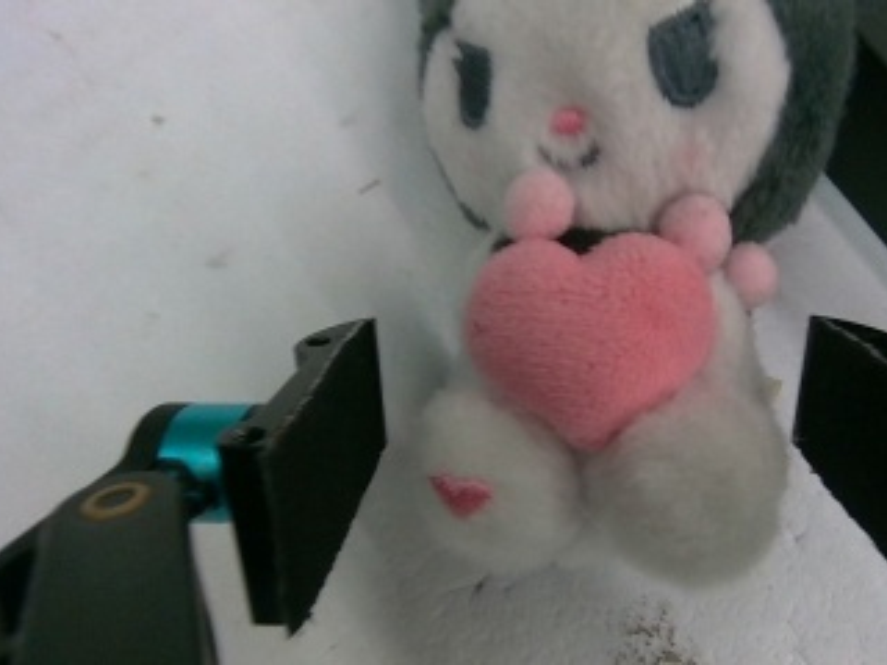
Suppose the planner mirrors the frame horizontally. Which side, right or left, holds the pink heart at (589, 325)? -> Left
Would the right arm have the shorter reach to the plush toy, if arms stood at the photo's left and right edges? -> Yes
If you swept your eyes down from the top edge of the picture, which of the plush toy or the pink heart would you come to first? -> The plush toy
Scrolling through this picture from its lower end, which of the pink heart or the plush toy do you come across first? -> The pink heart
